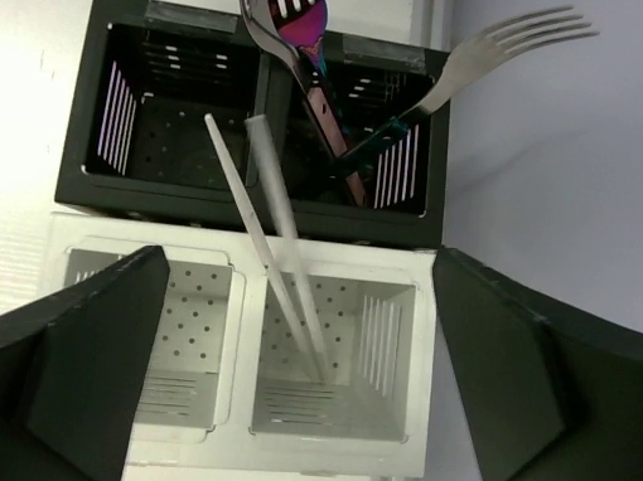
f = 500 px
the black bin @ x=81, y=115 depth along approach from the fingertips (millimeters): 94
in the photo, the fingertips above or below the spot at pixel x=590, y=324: above
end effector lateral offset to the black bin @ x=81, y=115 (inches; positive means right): -4.0
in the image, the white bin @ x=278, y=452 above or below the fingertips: below
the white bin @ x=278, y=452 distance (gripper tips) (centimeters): 12.7
